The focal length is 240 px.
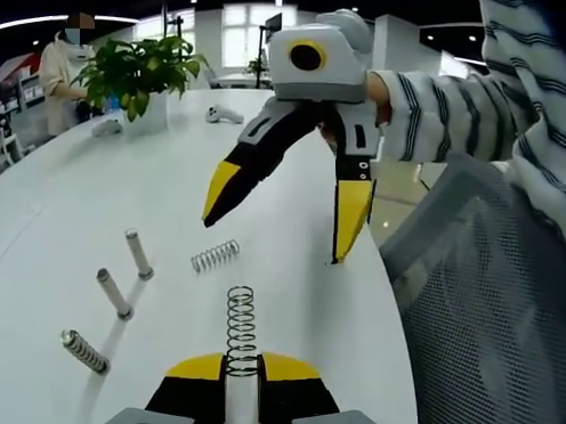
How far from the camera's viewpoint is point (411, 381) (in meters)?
0.15

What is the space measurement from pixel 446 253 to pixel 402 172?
9.776ft

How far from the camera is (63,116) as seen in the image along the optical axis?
86.4cm

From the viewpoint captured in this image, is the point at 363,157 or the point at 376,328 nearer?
the point at 363,157

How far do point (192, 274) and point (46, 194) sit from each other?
1.439 ft

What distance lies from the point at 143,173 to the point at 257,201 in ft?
0.79

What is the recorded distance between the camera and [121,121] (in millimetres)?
674

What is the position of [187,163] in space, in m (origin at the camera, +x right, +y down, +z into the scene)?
(-0.185, -0.100, 0.446)

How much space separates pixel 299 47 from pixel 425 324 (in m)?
0.28

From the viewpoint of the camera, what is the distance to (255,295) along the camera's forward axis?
215mm

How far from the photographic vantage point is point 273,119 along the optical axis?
18.9 cm

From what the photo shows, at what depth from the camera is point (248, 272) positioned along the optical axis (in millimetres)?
238

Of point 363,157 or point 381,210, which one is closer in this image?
point 363,157

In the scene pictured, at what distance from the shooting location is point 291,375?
0.256 ft

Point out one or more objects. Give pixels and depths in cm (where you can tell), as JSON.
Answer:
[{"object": "mesh chair", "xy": [482, 303]}, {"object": "potted plant", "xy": [134, 68], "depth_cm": 47.2}]

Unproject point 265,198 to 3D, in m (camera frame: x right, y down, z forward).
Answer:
(-0.026, -0.020, 0.358)

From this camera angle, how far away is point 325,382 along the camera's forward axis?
0.501ft

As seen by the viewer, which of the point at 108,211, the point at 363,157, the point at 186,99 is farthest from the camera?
the point at 186,99
